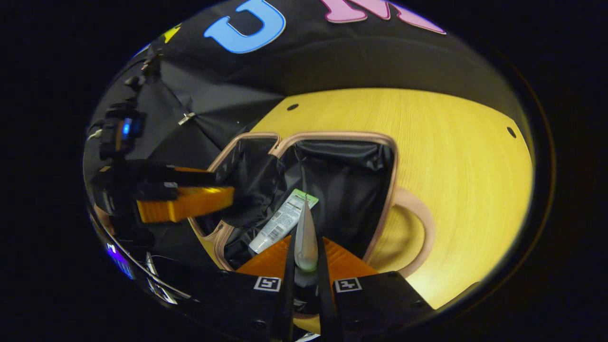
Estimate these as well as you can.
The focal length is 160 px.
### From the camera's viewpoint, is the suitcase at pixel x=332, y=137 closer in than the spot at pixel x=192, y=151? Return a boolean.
true

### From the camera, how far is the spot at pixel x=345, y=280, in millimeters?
61 millimeters, roughly.

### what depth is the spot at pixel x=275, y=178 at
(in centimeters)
Maybe 29 centimeters.

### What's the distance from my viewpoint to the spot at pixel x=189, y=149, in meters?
Roughly 0.69 meters from the viewpoint.

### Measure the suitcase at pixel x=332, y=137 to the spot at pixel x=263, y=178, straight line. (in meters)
Approximately 0.15 meters.

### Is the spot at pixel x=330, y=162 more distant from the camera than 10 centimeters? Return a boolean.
true

